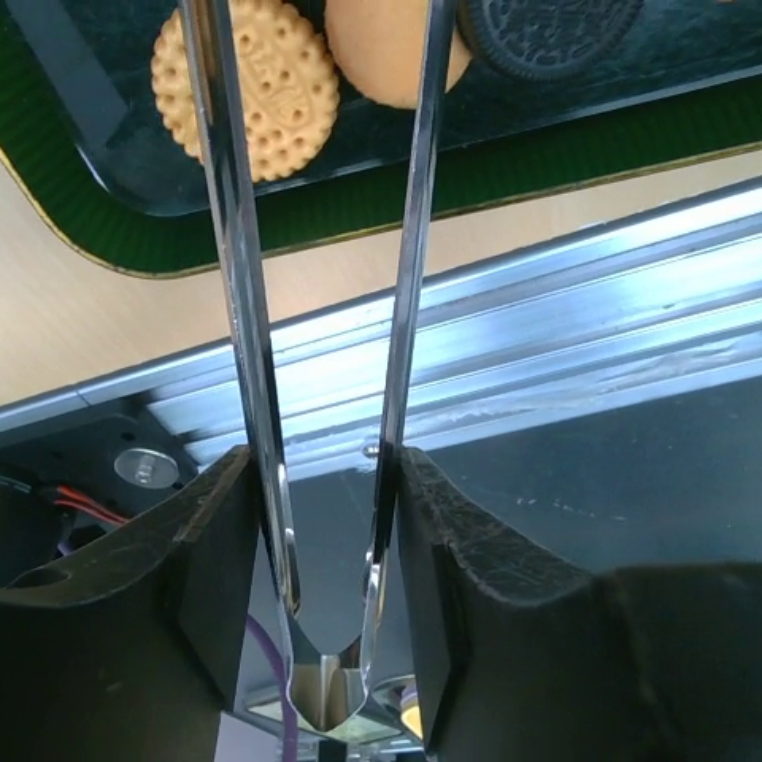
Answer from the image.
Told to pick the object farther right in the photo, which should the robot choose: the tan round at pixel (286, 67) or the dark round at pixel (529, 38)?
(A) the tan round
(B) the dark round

(B)

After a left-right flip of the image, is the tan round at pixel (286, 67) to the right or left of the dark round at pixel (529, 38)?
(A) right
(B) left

(A)

